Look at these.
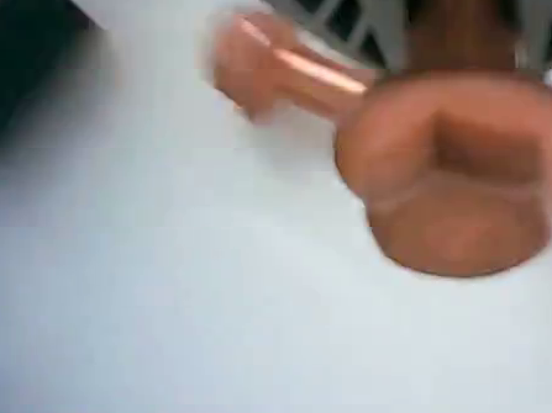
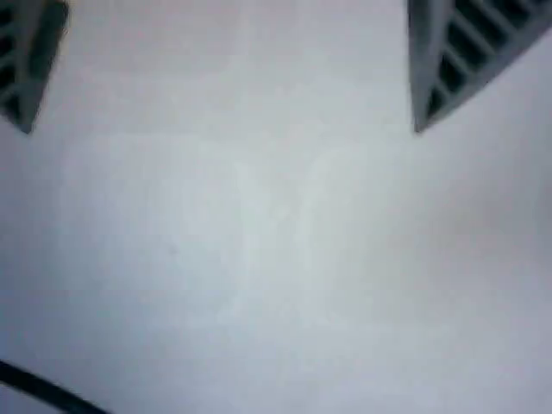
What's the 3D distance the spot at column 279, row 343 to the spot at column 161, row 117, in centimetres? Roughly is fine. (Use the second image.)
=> I'd say 17 centimetres.
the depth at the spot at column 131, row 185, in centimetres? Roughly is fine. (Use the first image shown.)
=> That's 23 centimetres.
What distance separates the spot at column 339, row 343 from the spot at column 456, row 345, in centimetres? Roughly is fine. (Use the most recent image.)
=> About 7 centimetres apart.
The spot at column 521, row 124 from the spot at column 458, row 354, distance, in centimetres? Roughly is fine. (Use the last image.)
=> My estimate is 15 centimetres.
